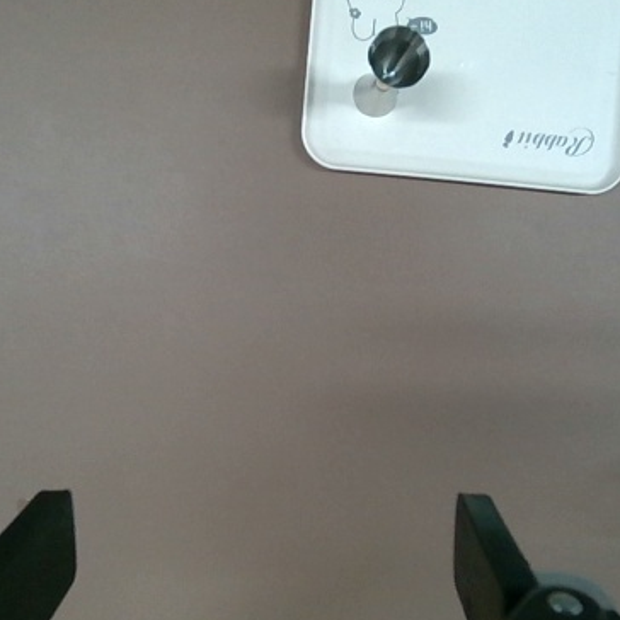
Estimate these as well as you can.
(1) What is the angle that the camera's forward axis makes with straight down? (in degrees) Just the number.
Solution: 6
